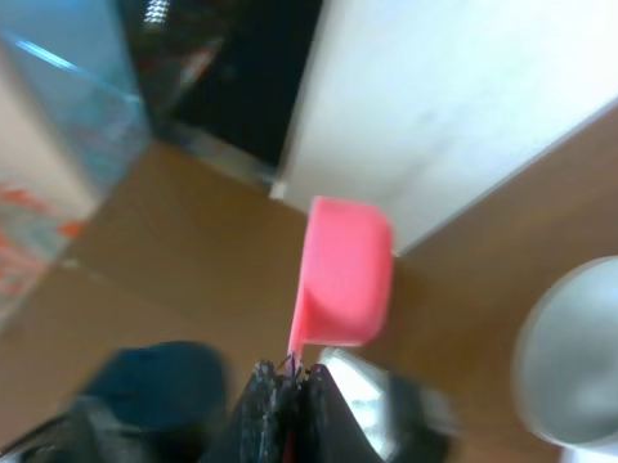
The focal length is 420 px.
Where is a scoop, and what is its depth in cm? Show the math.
Location: (345, 278)
Opposite edges: (335, 345), (356, 201)
Apparent span = √((356 - 335)² + (345 - 201)²) = 146 px
Actual span ≈ 3.9 cm
Depth = focal length · actual span / apparent span = 420 · 3.9 / 146 = 11.2 cm
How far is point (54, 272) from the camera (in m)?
1.01
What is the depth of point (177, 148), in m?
1.17
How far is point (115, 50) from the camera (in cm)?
106.1
